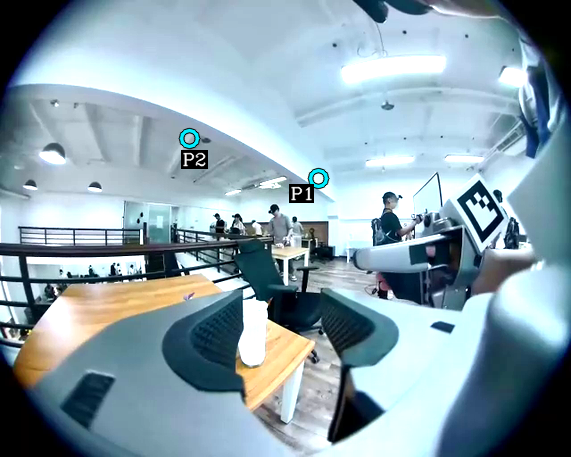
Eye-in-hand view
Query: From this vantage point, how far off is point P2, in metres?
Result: 2.56 meters
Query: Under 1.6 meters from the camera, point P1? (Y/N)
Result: N
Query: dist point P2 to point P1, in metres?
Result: 3.45 meters
